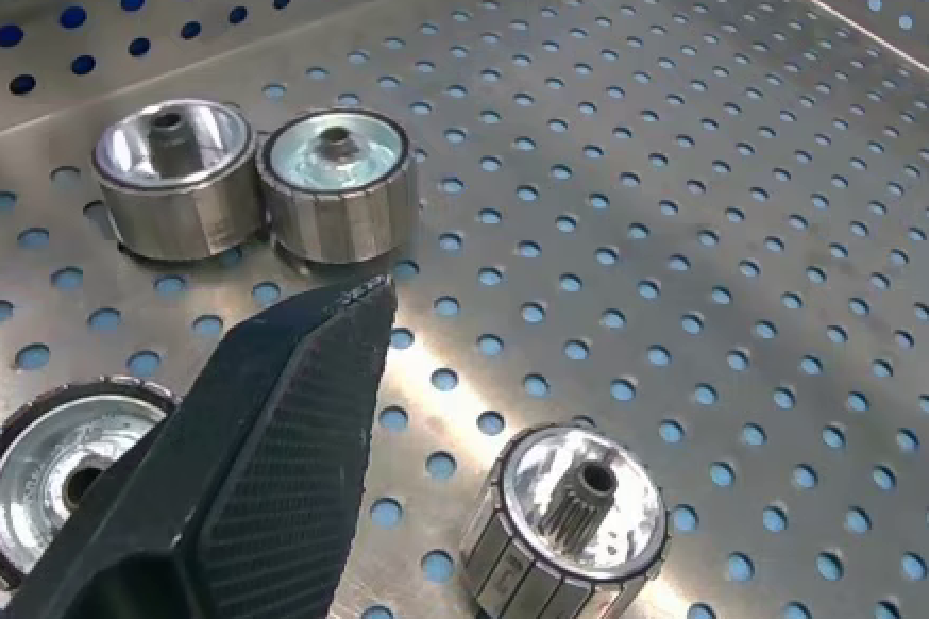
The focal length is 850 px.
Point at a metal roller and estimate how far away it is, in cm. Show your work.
Pixel: (566, 534)
Opposite edges: (480, 496), (648, 580)
Size in the image = √((648 - 480)² + (580 - 496)²) = 188 px
True size ≈ 3.6 cm
Distance from the camera = focal length × true size / size in the image = 850 × 3.6 / 188 = 16.3 cm
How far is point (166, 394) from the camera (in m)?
0.164
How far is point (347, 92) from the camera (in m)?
0.281
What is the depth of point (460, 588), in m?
0.179
